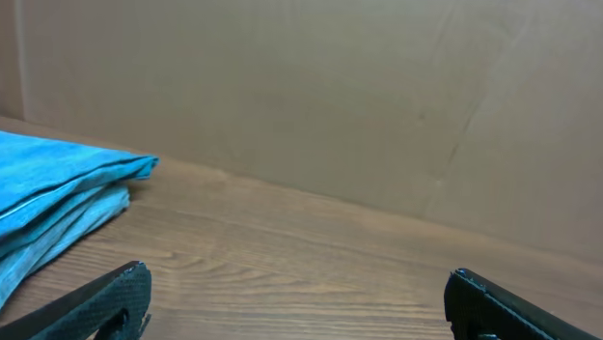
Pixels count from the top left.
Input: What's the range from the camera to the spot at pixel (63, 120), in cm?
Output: 57.2 centimeters
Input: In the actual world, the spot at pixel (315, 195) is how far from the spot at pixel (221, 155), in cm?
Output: 20.4 centimeters
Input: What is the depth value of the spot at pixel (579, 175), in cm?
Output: 68.4 centimeters
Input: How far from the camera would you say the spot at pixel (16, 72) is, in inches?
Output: 21.0 inches
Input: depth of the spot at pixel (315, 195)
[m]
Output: 0.649 meters
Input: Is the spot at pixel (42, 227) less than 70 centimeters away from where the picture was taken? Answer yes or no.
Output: yes
